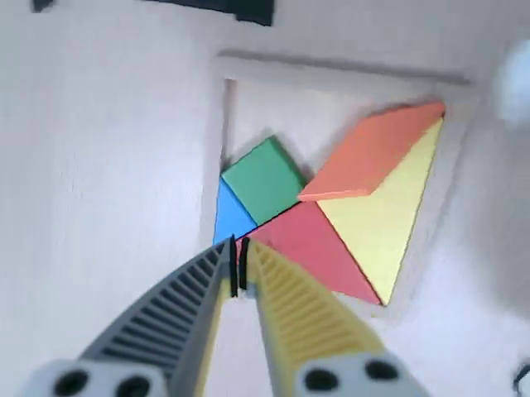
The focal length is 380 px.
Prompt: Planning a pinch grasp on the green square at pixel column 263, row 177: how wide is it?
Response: About 37 mm

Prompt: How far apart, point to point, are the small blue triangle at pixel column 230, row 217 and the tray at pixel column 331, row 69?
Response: About 94 mm

